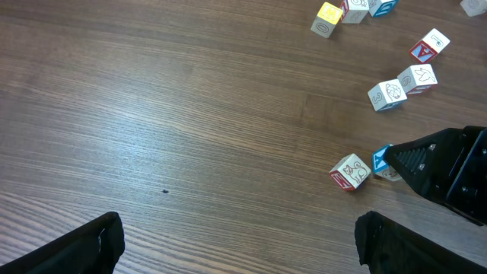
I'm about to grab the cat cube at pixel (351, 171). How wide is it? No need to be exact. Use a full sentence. A grasp on the cat cube at pixel (351, 171) requires a jaw opening of about 4 cm.
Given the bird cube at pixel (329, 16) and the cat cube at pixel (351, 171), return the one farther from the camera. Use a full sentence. Measured from the camera, the farther of the bird cube at pixel (329, 16) and the cat cube at pixel (351, 171) is the bird cube.
